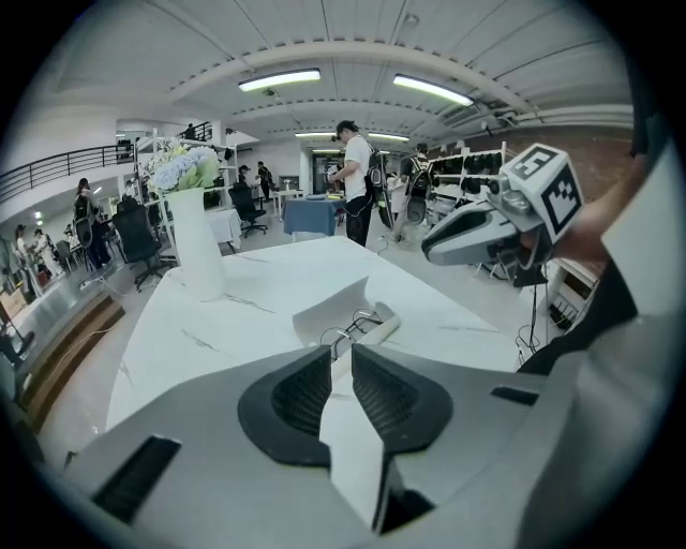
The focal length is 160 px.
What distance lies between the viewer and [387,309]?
29.4 cm

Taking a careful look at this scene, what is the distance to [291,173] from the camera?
4.807 meters

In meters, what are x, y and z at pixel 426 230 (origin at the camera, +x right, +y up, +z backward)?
(2.210, 0.969, -3.734)

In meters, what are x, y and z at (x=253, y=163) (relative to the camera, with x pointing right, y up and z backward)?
(-2.930, 3.607, -4.591)

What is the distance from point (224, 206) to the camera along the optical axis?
3125mm

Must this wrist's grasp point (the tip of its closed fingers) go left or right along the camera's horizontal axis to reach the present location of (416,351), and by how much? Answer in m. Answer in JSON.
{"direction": "right", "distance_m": 0.118}

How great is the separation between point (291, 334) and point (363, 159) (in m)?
1.618

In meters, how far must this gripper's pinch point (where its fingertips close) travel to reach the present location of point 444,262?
0.141

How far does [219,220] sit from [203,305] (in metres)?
1.891

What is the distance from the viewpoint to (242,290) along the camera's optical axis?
1.173 feet

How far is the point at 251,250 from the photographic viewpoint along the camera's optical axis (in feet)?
8.111

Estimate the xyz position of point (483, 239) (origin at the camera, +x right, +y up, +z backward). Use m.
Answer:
(0.148, 0.029, -0.131)

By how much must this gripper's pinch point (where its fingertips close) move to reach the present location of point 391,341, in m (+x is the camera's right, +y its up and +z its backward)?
(0.081, -0.071, -0.141)

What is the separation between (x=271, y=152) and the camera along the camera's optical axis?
450.6 centimetres

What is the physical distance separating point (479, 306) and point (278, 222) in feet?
14.567

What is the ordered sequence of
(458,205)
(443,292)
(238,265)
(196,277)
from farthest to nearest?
(458,205) → (443,292) → (238,265) → (196,277)

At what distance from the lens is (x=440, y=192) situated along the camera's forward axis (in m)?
3.321

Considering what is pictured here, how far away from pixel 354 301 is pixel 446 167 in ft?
14.520

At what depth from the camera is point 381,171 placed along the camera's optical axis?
135.8cm

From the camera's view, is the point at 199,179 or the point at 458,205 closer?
the point at 199,179

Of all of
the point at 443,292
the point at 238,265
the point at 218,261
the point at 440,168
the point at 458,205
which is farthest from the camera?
the point at 440,168

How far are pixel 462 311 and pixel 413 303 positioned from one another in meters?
0.118

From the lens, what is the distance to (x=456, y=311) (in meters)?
0.305

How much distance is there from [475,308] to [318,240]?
174.9 cm

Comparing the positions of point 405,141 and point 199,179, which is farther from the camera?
point 405,141

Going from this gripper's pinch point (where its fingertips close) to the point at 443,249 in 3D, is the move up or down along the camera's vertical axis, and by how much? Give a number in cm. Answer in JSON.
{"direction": "up", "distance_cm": 7.4}

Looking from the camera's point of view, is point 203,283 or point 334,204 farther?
point 334,204
